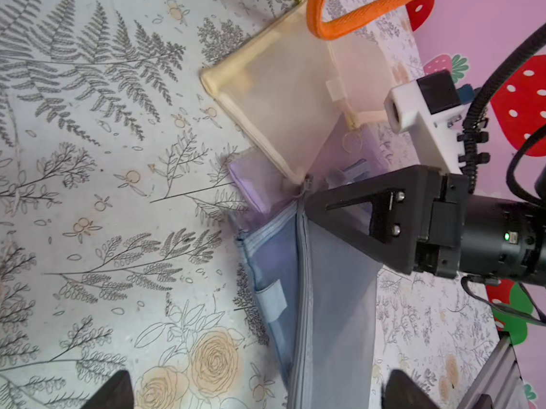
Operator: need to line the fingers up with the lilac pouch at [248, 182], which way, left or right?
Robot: left
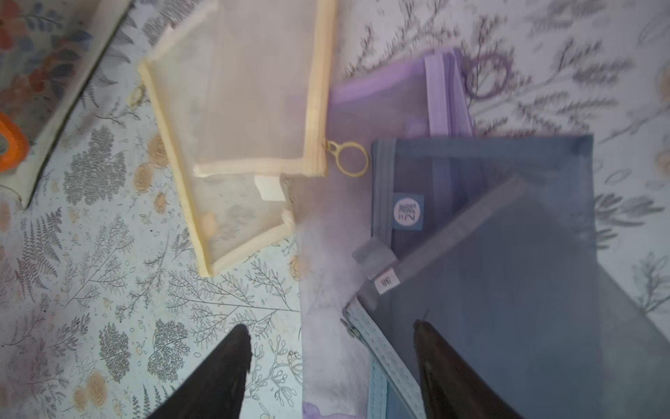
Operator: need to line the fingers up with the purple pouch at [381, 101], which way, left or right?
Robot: right
